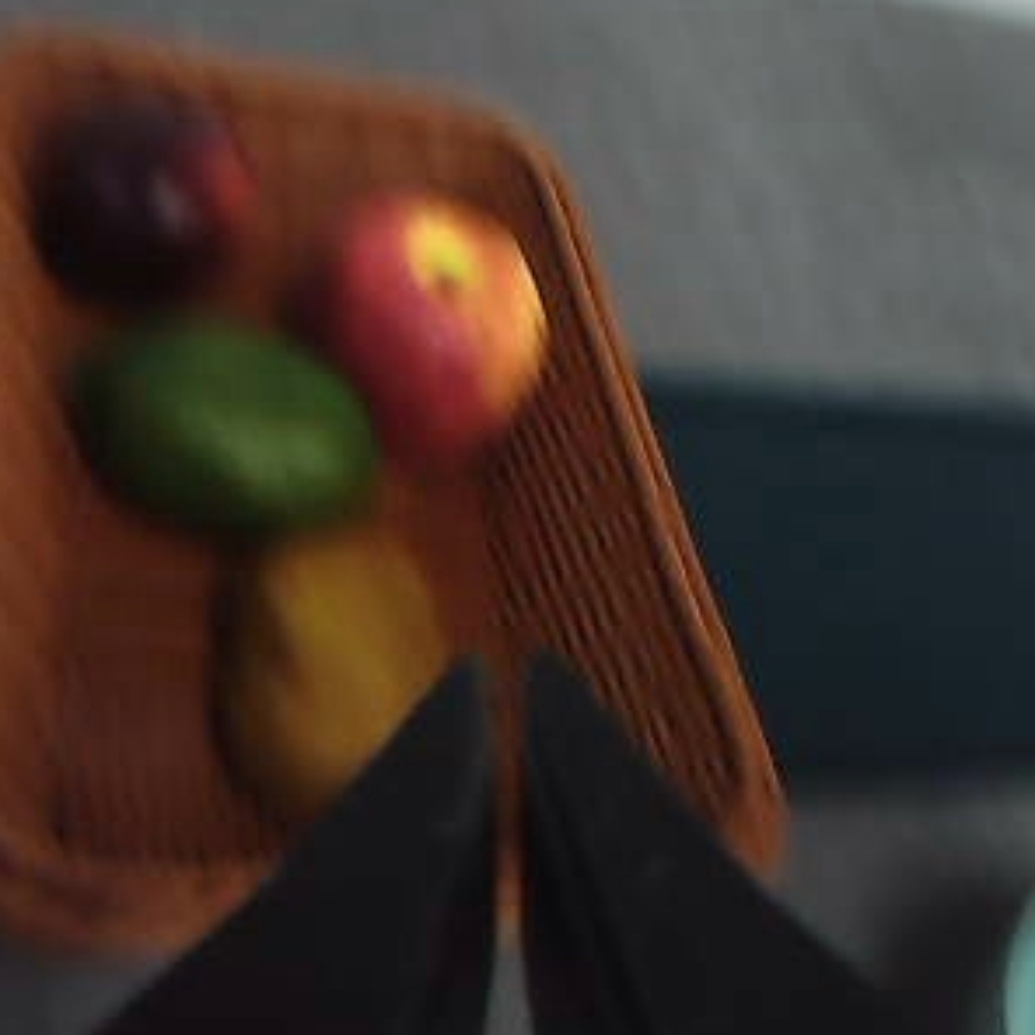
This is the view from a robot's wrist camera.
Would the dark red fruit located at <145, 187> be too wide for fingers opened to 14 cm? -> No.
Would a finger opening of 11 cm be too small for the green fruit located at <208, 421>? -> No.
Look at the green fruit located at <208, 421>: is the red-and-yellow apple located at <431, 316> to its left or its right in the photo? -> Right.
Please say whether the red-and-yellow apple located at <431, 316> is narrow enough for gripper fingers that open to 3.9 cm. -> No.
